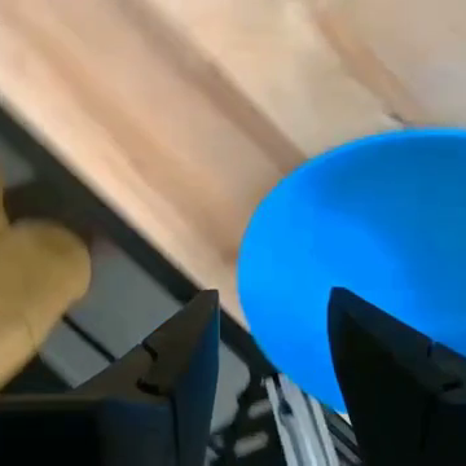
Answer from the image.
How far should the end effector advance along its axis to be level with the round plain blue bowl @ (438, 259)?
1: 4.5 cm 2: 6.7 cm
2
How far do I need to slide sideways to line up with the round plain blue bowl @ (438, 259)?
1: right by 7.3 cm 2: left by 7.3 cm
1
